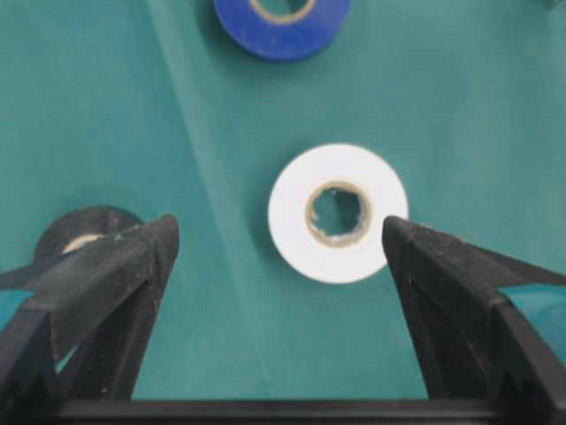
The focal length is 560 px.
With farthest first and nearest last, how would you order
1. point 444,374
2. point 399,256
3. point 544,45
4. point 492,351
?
point 544,45
point 399,256
point 444,374
point 492,351

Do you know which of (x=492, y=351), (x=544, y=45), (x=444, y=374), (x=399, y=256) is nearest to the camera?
(x=492, y=351)

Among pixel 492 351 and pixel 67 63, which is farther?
pixel 67 63

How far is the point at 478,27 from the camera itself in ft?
1.061

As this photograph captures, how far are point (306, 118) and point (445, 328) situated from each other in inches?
8.38

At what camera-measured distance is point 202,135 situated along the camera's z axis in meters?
0.328

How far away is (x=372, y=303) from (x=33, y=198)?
210mm

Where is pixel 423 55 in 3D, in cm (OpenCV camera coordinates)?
(8.6, -8.8, 32.5)

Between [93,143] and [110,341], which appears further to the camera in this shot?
[93,143]

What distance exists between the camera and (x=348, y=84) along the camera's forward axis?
32.6cm

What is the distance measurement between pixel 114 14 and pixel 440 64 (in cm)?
19.0

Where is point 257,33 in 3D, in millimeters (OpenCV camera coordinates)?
(-9, -95, 306)

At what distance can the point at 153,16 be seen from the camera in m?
0.323

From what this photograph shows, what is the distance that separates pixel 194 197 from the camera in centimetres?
33.1

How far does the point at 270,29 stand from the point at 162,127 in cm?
8.4

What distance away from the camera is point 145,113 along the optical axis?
327 mm

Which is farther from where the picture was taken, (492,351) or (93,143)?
(93,143)

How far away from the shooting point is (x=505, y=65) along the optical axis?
1.065 feet

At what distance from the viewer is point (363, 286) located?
0.335 meters

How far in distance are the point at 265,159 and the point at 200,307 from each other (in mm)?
96

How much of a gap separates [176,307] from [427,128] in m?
0.182

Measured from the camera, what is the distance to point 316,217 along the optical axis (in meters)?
0.323

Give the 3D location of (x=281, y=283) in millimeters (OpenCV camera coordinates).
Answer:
(4, 45, 335)
